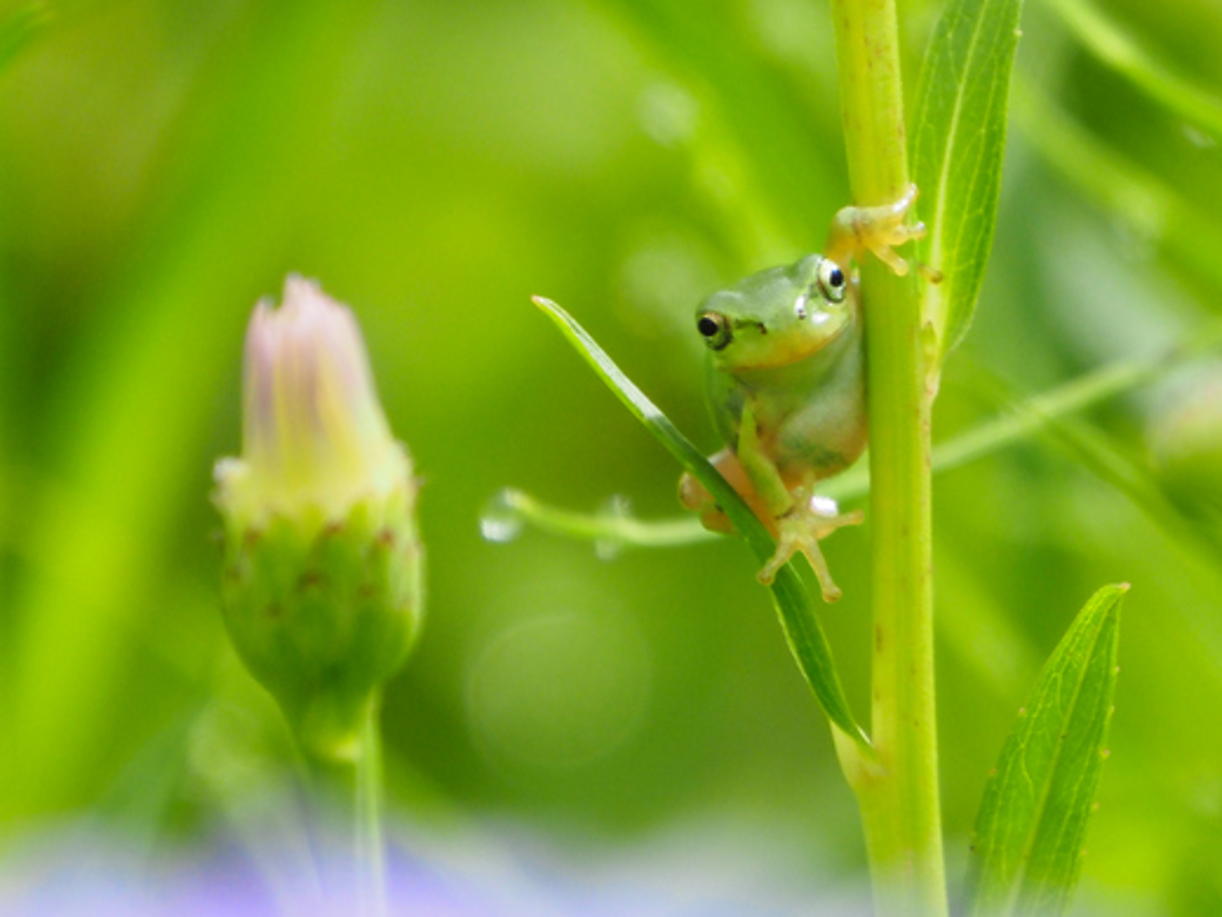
The distance from the camera to the green tree frog near <793, 384> is 4.0 inches.
From the viewpoint of this photo, the flower bud near <318, 523> is 5.0 inches away.
The estimated depth of the curved leaf blade near <741, 518> from the camera is 3.9 inches.
Of pixel <823, 433> and pixel <287, 558>, the one farther from the camera is pixel <287, 558>.
Relative to the camera, pixel <292, 628> sits at a depth of 4.9 inches.
